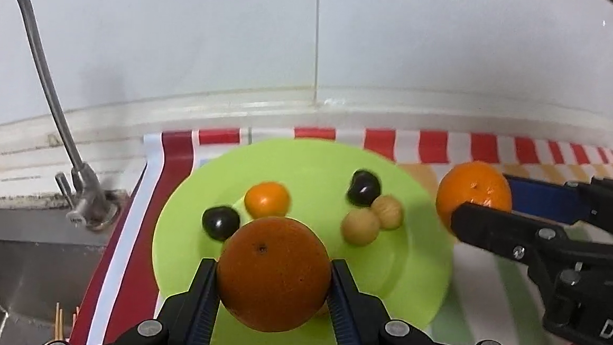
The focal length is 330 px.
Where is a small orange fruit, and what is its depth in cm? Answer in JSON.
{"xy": [267, 199], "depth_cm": 23.8}
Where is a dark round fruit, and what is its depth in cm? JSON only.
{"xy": [221, 223], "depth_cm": 22.7}
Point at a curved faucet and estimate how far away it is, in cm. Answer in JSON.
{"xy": [33, 36], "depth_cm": 16.9}
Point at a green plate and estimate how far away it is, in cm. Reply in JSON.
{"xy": [413, 275], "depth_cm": 19.8}
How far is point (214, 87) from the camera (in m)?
0.31
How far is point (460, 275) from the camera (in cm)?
20.7
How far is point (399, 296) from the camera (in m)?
0.19
